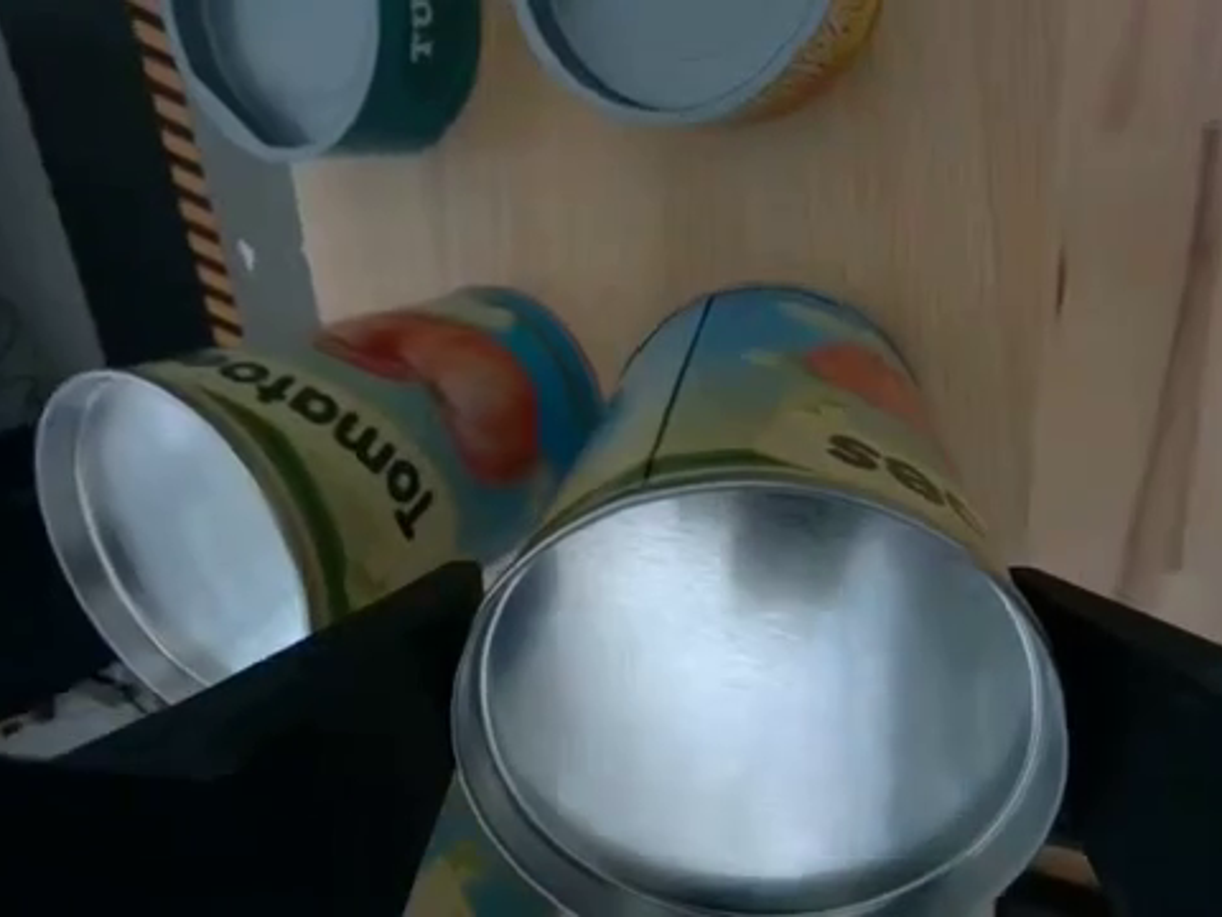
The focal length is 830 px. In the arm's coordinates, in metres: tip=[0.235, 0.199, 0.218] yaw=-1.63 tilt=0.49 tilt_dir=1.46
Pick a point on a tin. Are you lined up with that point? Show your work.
Tin: pixel (675, 62)
Spot straight below the gripper: (762, 610)
Offset right in the image: about -0.039 m
Offset up in the image: about 0.075 m
Image right, in the arm's axes = (cos(yaw), sin(yaw)) = (cos(-1.63), sin(-1.63)) = (-0.059, -0.998)
Image up, in the arm's axes = (-sin(yaw), cos(yaw)) = (0.998, -0.059)
Move = offset right * image right + offset up * image up = -0.039 * (-0.059, -0.998) + 0.075 * (0.998, -0.059) = (0.077, 0.034) m
Target = tip + move = (0.235, 0.199) + (0.077, 0.034) = (0.312, 0.233) m
Distance to move = sqrt(0.077^2 + 0.034^2) = 0.084 m
Lined up (within 0.02 m)? 0.084 >= 0.02, so no
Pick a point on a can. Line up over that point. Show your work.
Can: pixel (263, 482)
Spot straight below the gripper: (762, 610)
Offset right in the image: about -0.074 m
Offset up in the image: about 0.012 m
Image right, in the arm's axes = (cos(yaw), sin(yaw)) = (cos(-1.63), sin(-1.63)) = (-0.059, -0.998)
Image up, in the arm's axes = (-sin(yaw), cos(yaw)) = (0.998, -0.059)
Move = offset right * image right + offset up * image up = -0.074 * (-0.059, -0.998) + 0.012 * (0.998, -0.059) = (0.016, 0.073) m
Target = tip + move = (0.235, 0.199) + (0.016, 0.073) = (0.251, 0.272) m
Distance to move = sqrt(0.016^2 + 0.073^2) = 0.075 m
Already lined up (within 0.02 m)? 0.075 >= 0.02, so no
